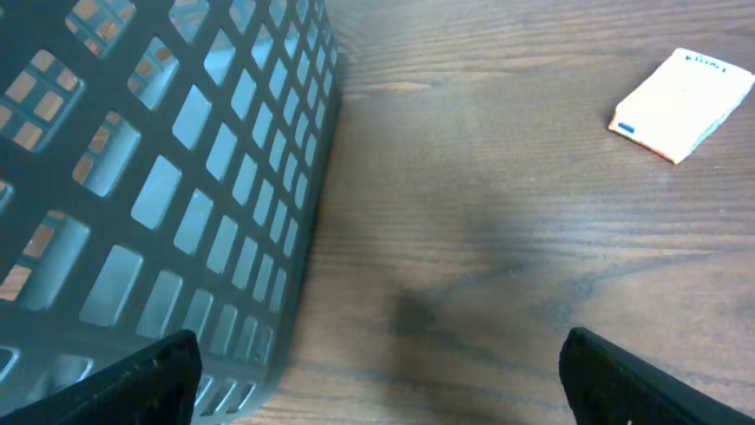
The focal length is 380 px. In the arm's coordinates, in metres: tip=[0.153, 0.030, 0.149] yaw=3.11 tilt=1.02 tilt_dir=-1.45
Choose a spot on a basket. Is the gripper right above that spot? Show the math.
Basket: at (169, 104)
Where the gripper would land: (441, 403)
Offset right in the image ~ -0.073 m
Offset up in the image ~ 0.084 m
Image right, in the arm's axes = (cos(yaw), sin(yaw)) = (cos(3.11), sin(3.11)) = (-1.000, 0.032)
Image up, in the arm's axes = (-sin(yaw), cos(yaw)) = (-0.032, -1.000)
Move = offset right * image right + offset up * image up = -0.073 * (-1.000, 0.032) + 0.084 * (-0.032, -1.000) = (0.070, -0.086) m
Target = tip + move = (0.153, 0.030) + (0.070, -0.086) = (0.223, -0.056) m
Length of the move = sqrt(0.070**2 + (-0.086)**2) = 0.111 m
Lined up (within 0.02 m)? 0.111 >= 0.02, so no
